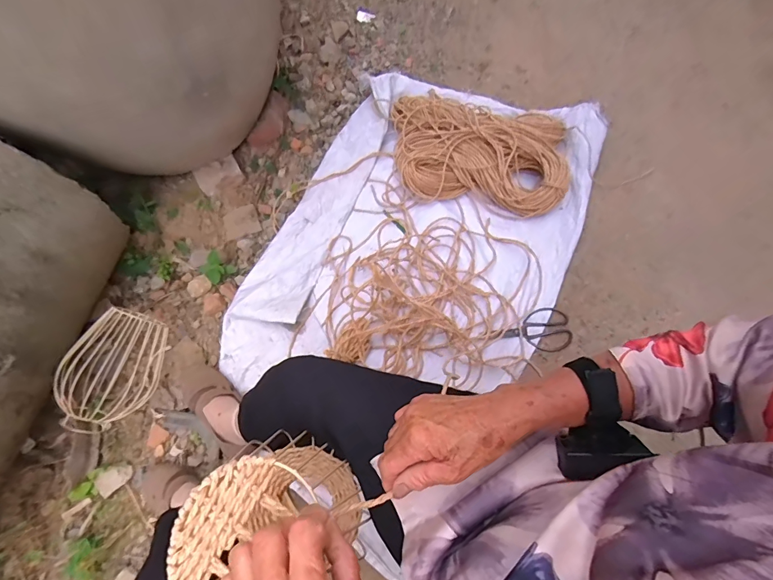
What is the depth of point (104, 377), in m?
0.773
